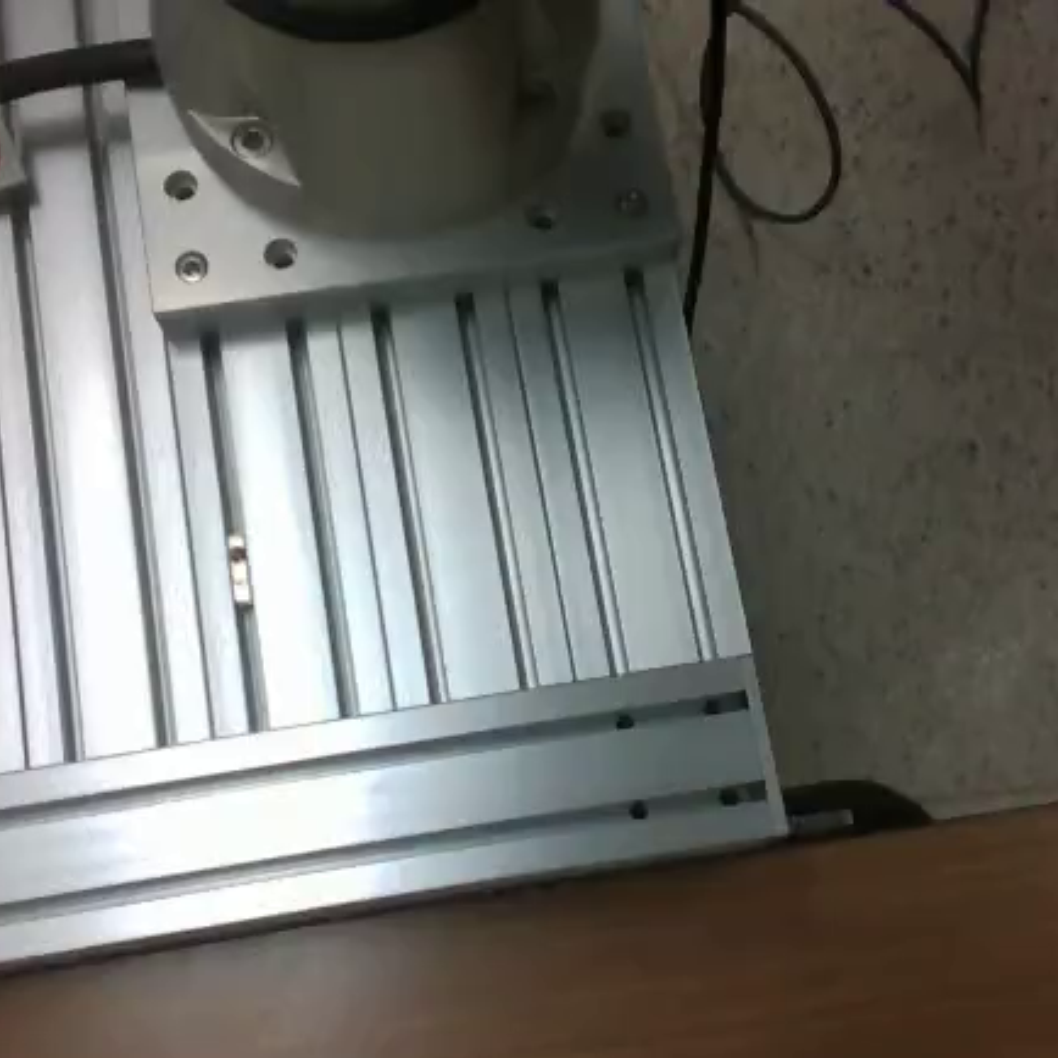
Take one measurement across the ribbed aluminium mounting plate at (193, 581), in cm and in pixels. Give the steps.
Real span ≈ 29.8 cm
Edge pixels: (113, 89), (249, 922)
Apparent span = sqrt((249 - 113)^2 + (922 - 89)^2) = 844 px
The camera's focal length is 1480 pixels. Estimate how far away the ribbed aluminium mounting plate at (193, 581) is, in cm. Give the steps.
Depth = focal length * real span / apparent span = 1480 * 29.8 / 844 = 52.3 cm
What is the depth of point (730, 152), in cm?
139.4
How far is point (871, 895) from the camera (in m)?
0.531
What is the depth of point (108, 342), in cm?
51.9
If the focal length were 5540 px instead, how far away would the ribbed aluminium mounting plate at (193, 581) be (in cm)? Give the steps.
Depth = focal length * real span / apparent span = 5540 * 29.8 / 844 = 195.6 cm
